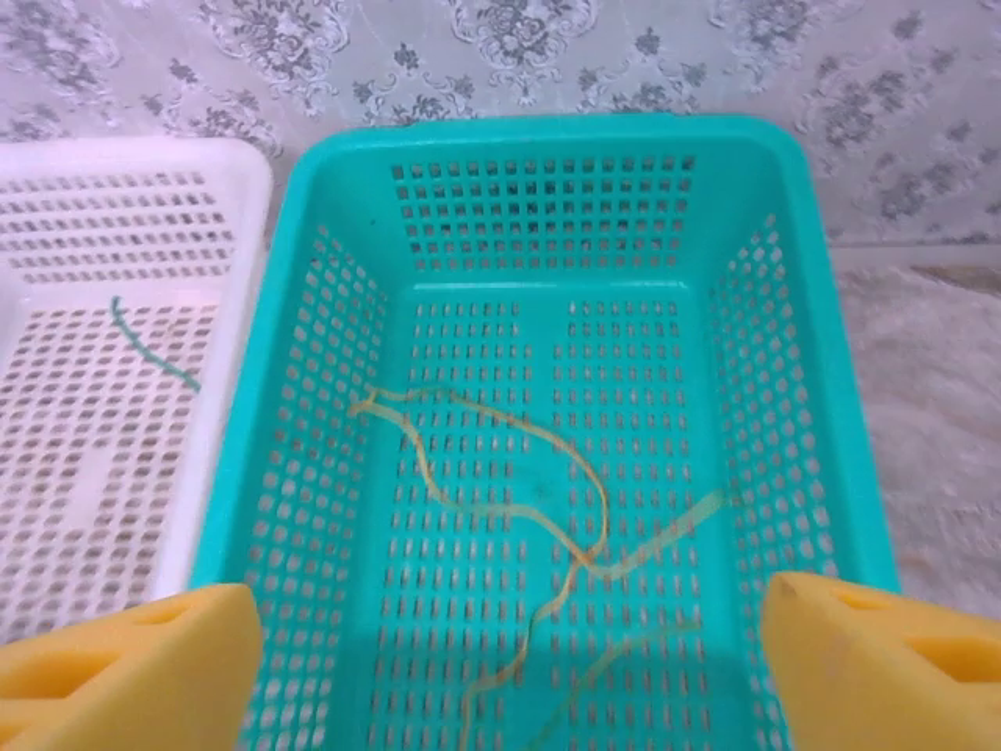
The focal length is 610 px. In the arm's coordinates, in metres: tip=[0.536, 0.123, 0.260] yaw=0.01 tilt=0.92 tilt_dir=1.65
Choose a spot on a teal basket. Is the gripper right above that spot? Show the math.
Teal basket: pixel (548, 136)
Going straight down, the gripper lands at: (551, 666)
Gap right in the image ~ 0.013 m
Gap up in the image ~ 0.246 m
Image right, in the arm's axes = (cos(yaw), sin(yaw)) = (cos(0.01), sin(0.01)) = (1.000, 0.010)
Image up, in the arm's axes = (-sin(yaw), cos(yaw)) = (-0.010, 1.000)
Move = gap right * image right + gap up * image up = 0.013 * (1.000, 0.010) + 0.246 * (-0.010, 1.000) = (0.011, 0.246) m
New position = tip + move = (0.536, 0.123) + (0.011, 0.246) = (0.547, 0.369) m
Length of the move = sqrt(0.011**2 + 0.246**2) = 0.246 m
Lined up (within 0.02 m)? 0.246 >= 0.02, so no
